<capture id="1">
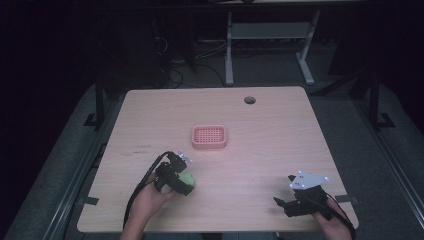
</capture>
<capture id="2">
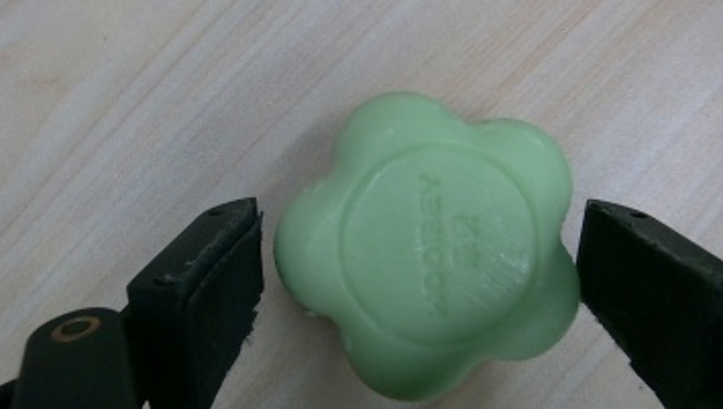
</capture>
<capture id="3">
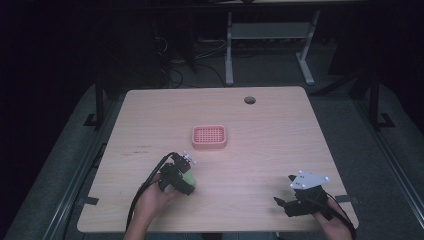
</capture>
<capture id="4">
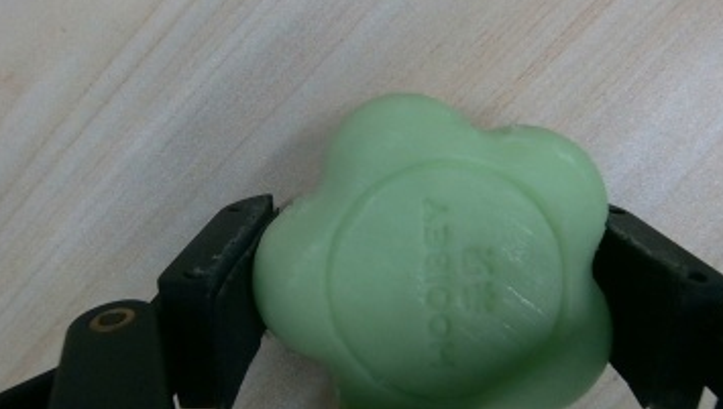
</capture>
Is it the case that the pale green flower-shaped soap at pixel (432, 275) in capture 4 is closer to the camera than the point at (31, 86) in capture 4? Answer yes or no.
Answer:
yes
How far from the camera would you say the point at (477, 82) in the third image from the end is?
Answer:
12.0cm
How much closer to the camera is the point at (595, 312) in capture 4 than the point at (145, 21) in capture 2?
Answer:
5.4cm
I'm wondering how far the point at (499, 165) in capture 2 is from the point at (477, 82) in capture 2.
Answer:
4.4cm
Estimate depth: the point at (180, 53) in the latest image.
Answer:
10.7cm
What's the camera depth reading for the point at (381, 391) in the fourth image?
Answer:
6.7cm
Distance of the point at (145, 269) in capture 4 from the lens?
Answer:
10.8cm
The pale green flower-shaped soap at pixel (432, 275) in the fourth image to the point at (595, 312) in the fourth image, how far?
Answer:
2.9cm
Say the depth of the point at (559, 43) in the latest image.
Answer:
10.3cm
